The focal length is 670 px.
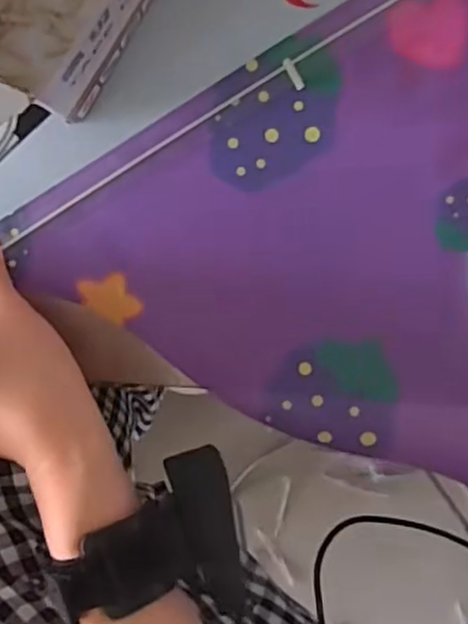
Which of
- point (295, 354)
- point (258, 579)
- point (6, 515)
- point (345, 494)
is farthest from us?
point (345, 494)

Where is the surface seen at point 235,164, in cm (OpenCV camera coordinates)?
(0.0, -7.9, 35.2)

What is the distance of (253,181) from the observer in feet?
1.17

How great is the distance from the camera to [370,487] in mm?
891

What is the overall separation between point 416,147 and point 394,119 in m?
0.02

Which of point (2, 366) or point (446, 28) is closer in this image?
point (2, 366)

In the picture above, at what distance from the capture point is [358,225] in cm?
36.6

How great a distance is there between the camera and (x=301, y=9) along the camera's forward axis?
34.3 centimetres

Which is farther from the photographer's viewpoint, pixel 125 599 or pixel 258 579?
pixel 258 579

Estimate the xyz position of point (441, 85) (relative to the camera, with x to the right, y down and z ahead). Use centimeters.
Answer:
(10.7, -11.9, 35.1)

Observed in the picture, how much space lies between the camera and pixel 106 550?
0.945ft

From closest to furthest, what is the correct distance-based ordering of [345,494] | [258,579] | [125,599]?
[125,599] → [258,579] → [345,494]

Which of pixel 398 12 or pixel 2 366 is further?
pixel 398 12

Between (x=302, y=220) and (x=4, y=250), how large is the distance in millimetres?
163

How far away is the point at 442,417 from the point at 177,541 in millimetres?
159

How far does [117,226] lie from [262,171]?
8.3 cm

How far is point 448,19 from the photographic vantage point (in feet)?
1.13

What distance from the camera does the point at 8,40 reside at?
13.00 inches

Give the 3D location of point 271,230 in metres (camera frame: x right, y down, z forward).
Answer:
(0.020, -0.045, 0.362)

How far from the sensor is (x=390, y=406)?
0.38 meters

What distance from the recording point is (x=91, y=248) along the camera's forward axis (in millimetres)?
357

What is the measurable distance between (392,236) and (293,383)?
0.10 m
